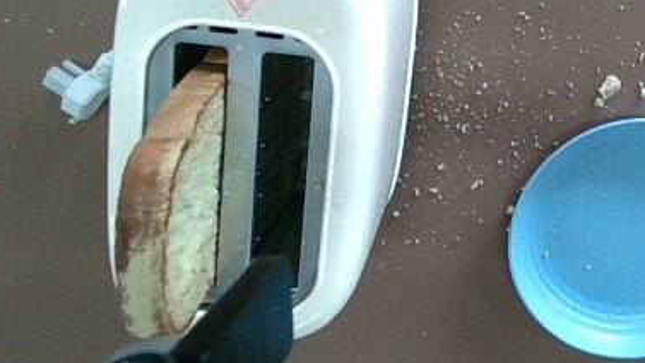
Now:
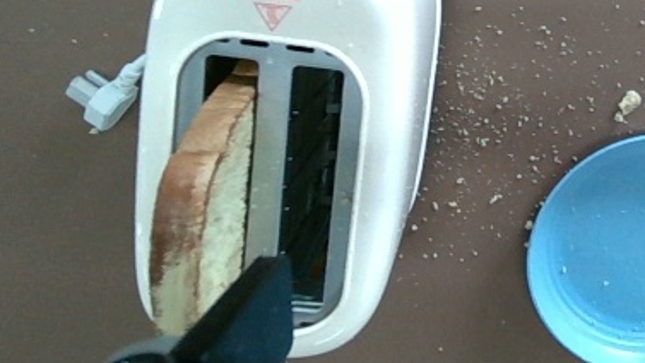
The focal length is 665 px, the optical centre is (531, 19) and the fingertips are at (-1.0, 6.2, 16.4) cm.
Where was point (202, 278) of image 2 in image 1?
[170, 264]
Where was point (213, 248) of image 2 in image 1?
[183, 234]
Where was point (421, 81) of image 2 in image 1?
[398, 67]
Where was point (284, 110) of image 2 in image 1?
[255, 97]
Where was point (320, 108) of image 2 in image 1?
[296, 95]
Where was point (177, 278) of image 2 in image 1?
[143, 264]
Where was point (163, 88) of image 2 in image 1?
[132, 75]
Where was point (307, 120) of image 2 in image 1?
[282, 107]
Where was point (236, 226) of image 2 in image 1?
[209, 213]
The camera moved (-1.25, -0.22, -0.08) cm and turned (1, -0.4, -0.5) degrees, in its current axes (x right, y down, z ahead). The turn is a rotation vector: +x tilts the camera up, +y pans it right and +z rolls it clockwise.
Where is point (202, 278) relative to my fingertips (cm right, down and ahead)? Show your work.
In image 1: (170, 264)
Lens distortion: small
With the camera's turn undone = (170, 264) rotated by (-1, 0.4, 0.5) degrees = (171, 273)
Parallax in x = 171 - 202 = -31 px
Pixels from centre = 171 - 531 = -360 px
Depth = (focal length * move right - pixels from centre * move ahead) / parallax = (665 * (-1.25) - (-360) * (-0.08)) / (-31) = (-831.25 - 28.8) / (-31) = -860.05 / (-31) = 27.7 cm
Right of the camera = (x - centre x) * depth / focal length = (202 - 531) * 27.7 / 665 = -13.7 cm
Down from the camera = (y - centre y) * depth / focal length = (278 - 19) * 27.7 / 665 = 10.8 cm
Offset = (right, down, depth) - fingertips = (-13.7, 10.8, 27.7) - (-1.0, 6.2, 16.4) = (-12.7, 4.6, 11.3) cm
Would closing now pinch that exact spot? no
